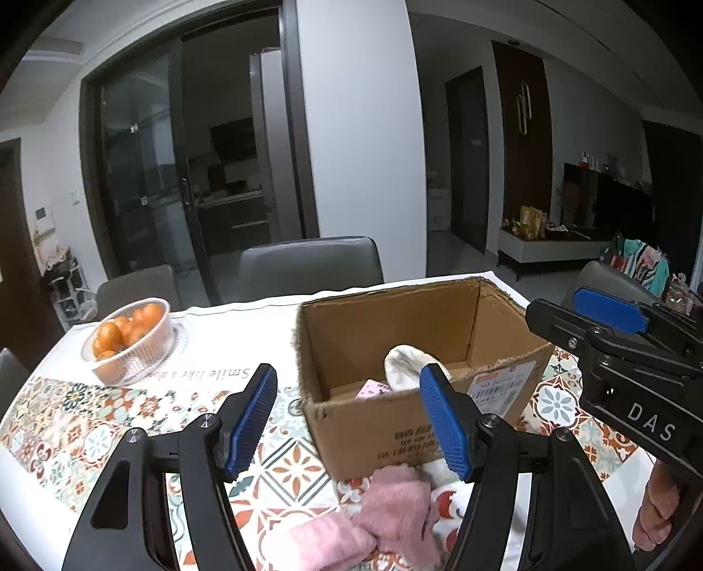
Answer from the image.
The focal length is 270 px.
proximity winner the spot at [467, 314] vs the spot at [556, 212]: the spot at [467, 314]
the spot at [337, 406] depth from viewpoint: 6.8 in
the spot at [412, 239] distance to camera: 57.3 in
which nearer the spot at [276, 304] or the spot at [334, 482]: the spot at [334, 482]
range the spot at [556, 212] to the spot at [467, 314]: 111.0 in
